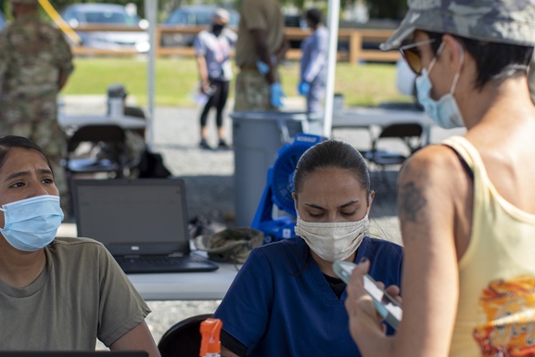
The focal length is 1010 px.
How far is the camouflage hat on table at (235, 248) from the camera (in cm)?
418.8
